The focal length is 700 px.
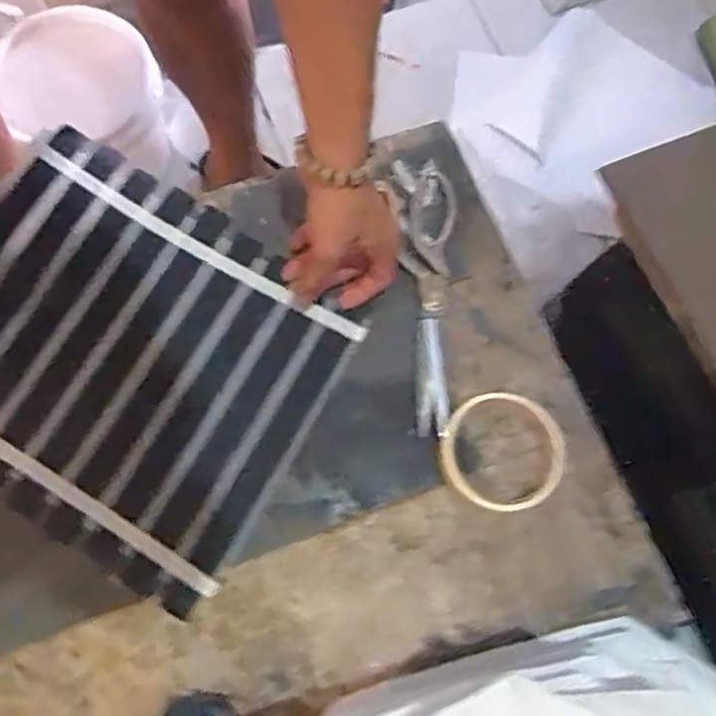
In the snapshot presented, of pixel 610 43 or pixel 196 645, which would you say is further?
pixel 610 43

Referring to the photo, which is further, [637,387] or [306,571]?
[637,387]

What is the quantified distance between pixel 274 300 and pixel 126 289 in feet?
0.415

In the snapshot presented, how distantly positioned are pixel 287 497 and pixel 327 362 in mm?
114

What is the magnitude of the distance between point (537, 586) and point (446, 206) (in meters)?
0.316

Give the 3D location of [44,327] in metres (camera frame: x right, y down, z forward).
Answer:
(-0.262, -0.026, 0.567)

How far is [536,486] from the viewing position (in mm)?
570

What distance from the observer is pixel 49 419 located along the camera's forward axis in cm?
55.5

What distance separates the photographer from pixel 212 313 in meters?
0.588

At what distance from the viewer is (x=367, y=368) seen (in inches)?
23.00

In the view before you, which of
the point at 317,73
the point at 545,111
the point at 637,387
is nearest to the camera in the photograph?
the point at 317,73

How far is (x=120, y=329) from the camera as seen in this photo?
1.894 ft

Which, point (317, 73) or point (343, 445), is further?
point (343, 445)

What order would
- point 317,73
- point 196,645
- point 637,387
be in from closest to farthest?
point 317,73 < point 196,645 < point 637,387

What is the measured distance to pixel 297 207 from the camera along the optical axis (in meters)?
0.606

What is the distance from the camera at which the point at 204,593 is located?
53.5cm

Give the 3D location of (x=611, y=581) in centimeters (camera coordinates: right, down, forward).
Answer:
(19.1, 16.8, 56.1)

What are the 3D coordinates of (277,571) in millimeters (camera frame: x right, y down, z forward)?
(-63, 161, 547)

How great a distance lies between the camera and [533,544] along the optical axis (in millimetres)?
563

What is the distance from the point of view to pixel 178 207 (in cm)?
59.2

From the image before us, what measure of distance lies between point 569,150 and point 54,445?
0.826 meters

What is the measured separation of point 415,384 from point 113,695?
32.2 cm

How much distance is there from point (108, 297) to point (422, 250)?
0.891 ft
